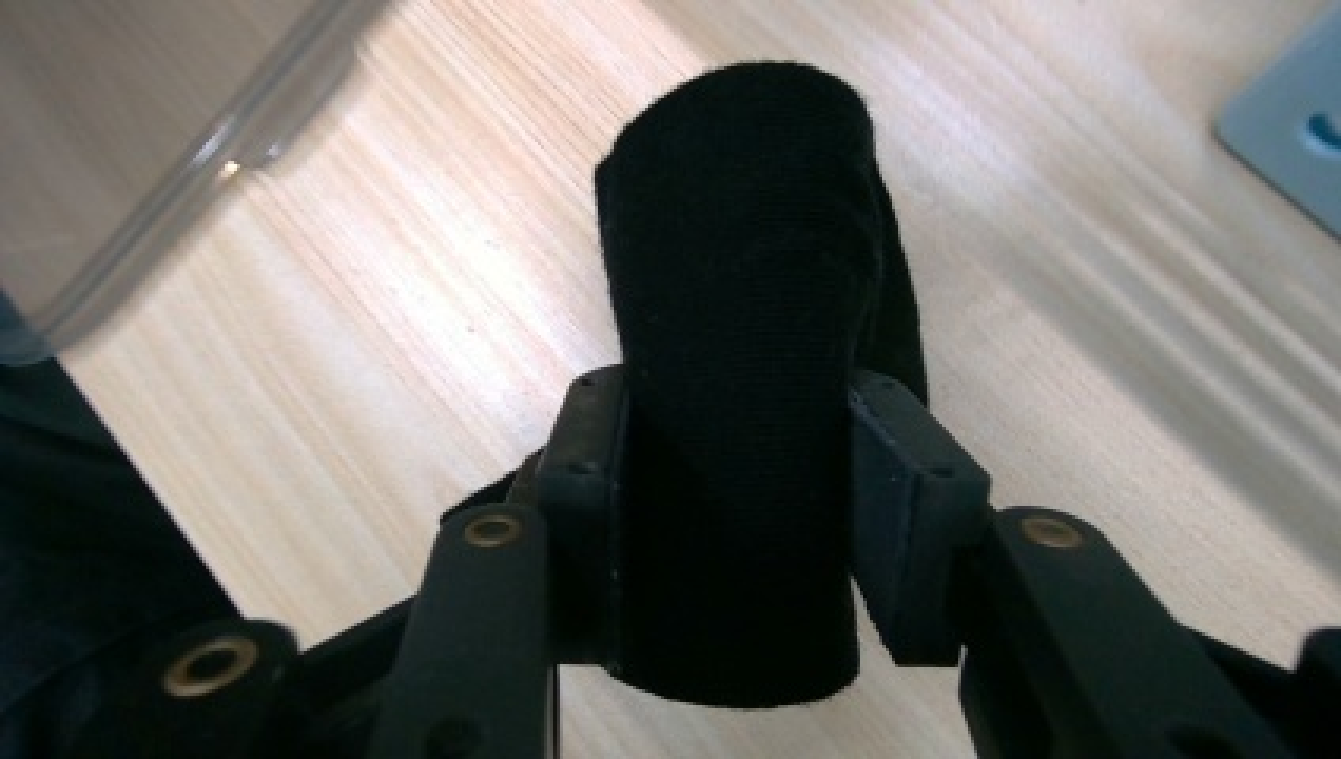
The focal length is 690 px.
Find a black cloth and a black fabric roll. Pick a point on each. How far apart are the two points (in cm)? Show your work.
Black cloth: at (109, 586), depth ≈ 20.6 cm
Black fabric roll: at (760, 292), depth ≈ 8.8 cm
Offset across the image ≈ 19.5 cm
Depth offset = 20.6 - 8.8 = 11.8 cm
Total distance = sqrt(offset across the image^2 + depth offset^2) = sqrt(19.5^2 + 11.8^2) = 22.8 cm
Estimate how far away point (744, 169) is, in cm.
8.9
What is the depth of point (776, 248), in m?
0.088
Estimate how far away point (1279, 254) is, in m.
0.134
